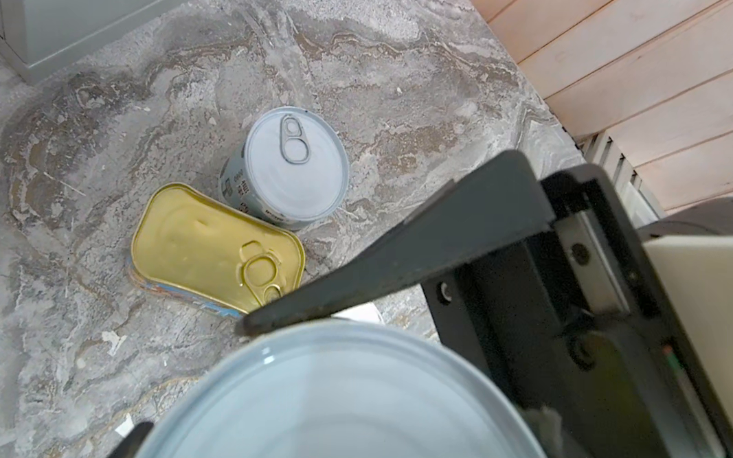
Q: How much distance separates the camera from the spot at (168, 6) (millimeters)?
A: Approximately 328 mm.
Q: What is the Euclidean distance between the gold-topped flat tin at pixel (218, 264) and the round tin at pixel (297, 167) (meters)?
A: Around 0.076 m.
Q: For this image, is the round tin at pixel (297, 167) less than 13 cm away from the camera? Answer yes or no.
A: no
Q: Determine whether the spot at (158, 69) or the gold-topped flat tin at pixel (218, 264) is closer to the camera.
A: That would be the gold-topped flat tin at pixel (218, 264).
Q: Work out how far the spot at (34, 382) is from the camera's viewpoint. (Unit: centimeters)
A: I'd say 24.9 cm.
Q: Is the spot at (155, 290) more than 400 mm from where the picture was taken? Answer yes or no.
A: no
